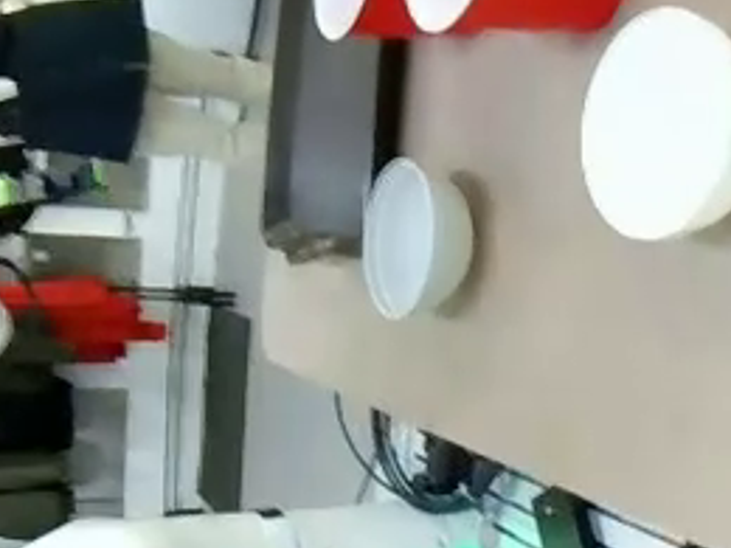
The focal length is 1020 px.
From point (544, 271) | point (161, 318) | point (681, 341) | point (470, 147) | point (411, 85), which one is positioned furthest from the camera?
point (161, 318)

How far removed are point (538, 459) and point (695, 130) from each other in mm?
265

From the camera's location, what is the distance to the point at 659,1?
555 millimetres

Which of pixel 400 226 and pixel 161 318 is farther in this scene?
pixel 161 318

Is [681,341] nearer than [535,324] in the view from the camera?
Yes

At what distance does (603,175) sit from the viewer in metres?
0.510

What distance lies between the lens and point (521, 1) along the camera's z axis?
1.817ft

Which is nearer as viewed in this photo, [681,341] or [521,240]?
[681,341]

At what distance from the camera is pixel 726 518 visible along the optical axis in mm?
479

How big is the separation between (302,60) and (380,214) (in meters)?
0.365

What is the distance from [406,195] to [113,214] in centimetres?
348.3

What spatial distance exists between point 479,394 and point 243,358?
3296 millimetres

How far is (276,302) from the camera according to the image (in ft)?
3.654

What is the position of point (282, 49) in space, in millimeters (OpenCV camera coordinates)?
(-97, -252, 1132)

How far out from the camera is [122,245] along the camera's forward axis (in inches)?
161.33

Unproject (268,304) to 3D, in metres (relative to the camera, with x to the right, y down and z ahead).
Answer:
(-0.109, 0.034, 1.137)

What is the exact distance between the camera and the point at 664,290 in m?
0.535

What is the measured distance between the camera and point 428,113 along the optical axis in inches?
31.73

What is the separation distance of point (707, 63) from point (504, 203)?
0.857 ft

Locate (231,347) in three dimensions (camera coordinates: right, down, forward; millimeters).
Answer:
(-541, 288, 4085)

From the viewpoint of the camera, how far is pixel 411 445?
3.409ft

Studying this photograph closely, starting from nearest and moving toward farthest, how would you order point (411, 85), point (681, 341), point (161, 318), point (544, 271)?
point (681, 341)
point (544, 271)
point (411, 85)
point (161, 318)

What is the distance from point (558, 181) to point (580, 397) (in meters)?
0.139
